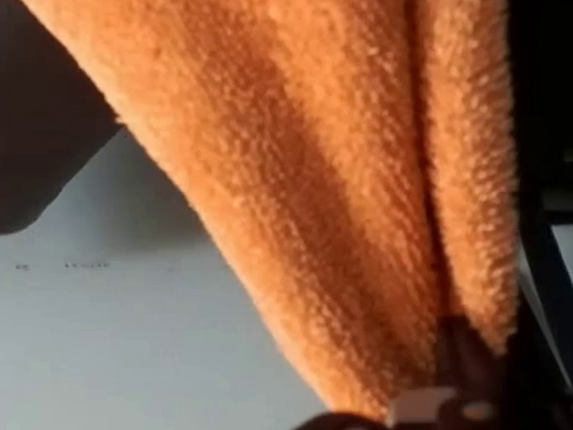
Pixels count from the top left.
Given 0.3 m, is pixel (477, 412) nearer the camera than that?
Yes

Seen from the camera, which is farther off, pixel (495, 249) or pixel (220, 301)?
pixel (220, 301)

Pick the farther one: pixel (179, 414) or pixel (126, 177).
pixel (126, 177)

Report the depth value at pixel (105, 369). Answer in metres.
0.624

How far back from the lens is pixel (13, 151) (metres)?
0.555

